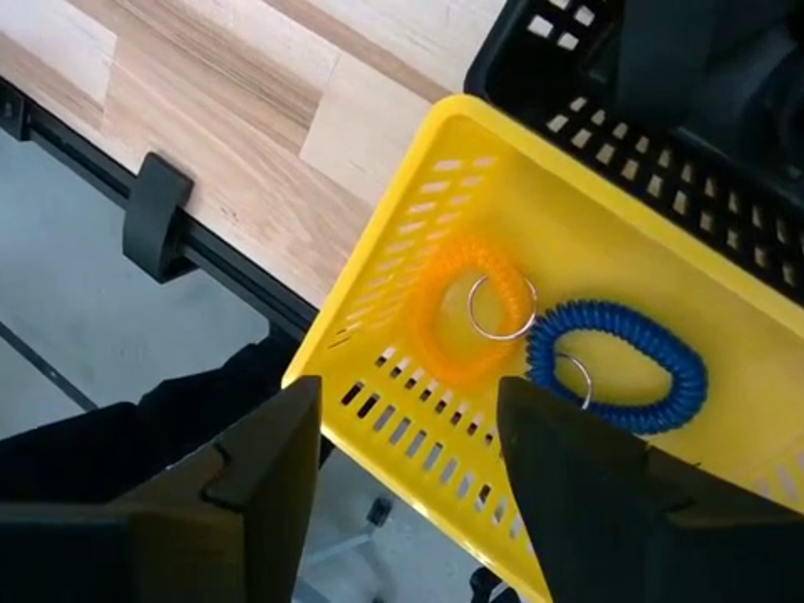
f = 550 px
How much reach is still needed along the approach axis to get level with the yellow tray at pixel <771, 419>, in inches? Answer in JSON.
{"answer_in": 2}

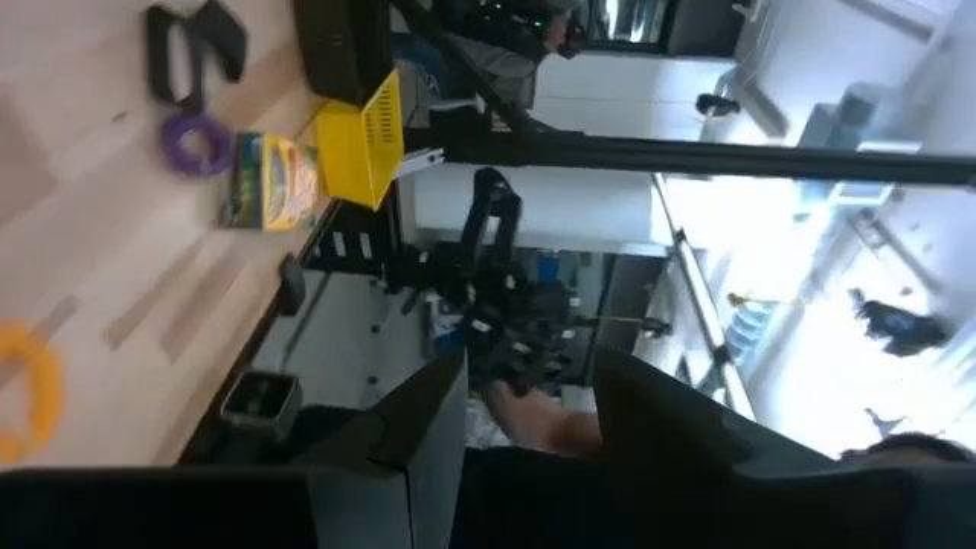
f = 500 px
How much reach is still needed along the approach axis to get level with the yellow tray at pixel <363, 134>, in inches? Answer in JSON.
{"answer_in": 16}

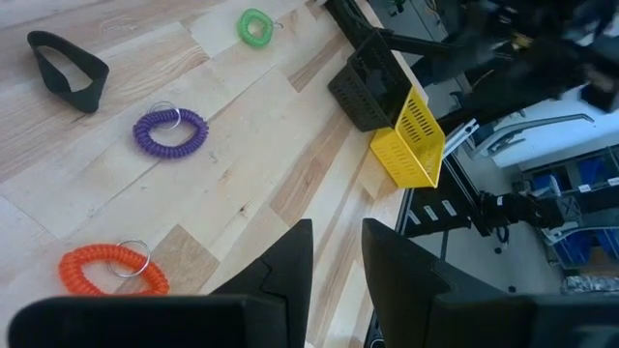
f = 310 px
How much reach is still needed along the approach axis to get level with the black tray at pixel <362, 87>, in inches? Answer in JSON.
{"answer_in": 13}

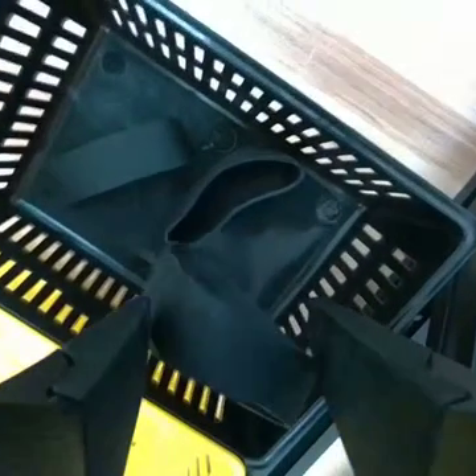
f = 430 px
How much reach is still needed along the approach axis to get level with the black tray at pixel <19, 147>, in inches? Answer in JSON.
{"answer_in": 3}

